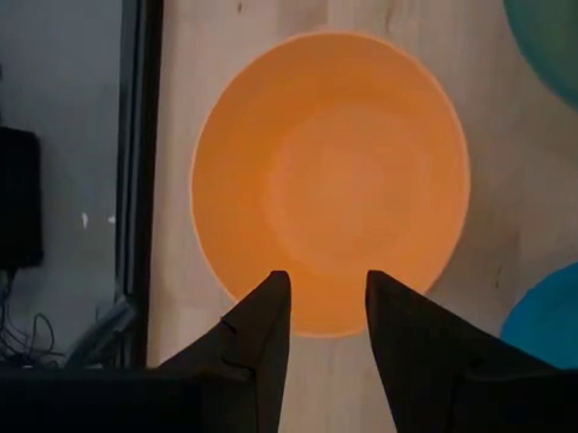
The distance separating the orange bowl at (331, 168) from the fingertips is 17.6cm.
